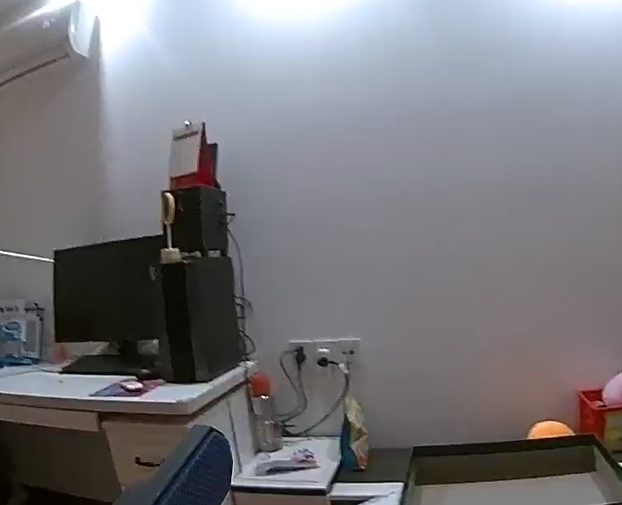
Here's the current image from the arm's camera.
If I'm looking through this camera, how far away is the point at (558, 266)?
1.51 m.
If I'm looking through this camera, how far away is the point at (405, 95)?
1.65 m.
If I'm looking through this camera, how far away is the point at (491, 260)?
1.56 m.
